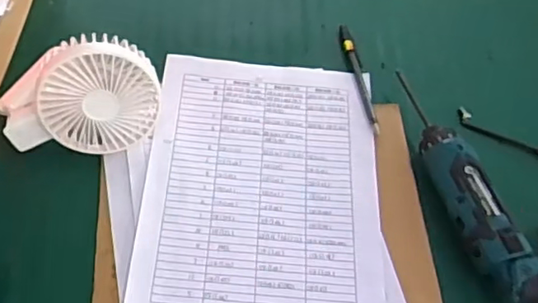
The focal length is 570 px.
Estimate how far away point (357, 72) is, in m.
0.588
